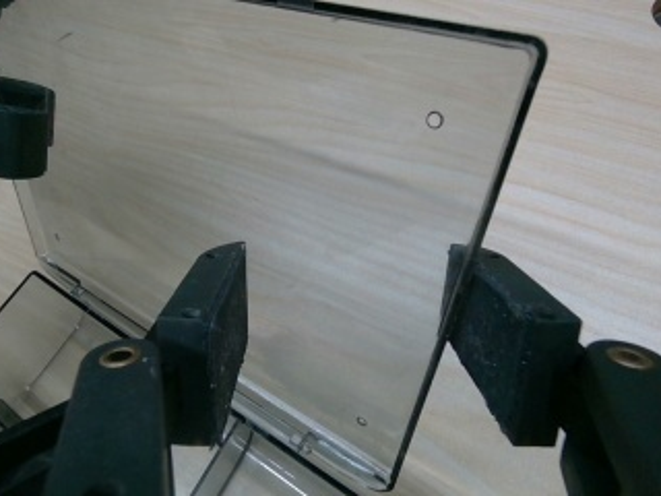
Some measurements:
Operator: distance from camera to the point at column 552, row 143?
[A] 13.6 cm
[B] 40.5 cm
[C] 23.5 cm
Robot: [C]
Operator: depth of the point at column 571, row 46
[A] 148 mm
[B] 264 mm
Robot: [B]
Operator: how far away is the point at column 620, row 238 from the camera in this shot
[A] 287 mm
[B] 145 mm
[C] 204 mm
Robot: [C]
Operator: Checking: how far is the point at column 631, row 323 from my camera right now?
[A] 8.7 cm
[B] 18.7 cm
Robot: [B]
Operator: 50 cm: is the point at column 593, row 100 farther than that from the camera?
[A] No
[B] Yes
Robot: [A]
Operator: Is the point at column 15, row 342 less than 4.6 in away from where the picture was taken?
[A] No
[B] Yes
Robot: [A]
